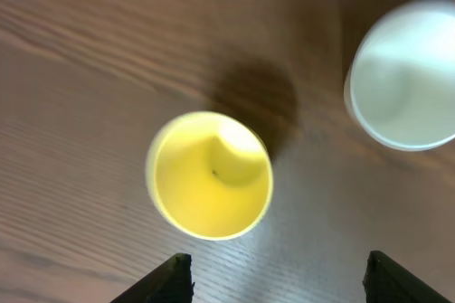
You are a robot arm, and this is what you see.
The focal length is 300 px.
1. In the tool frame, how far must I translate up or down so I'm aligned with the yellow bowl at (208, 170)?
Down 4.5cm
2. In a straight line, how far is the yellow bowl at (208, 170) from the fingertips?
Roughly 16.9cm
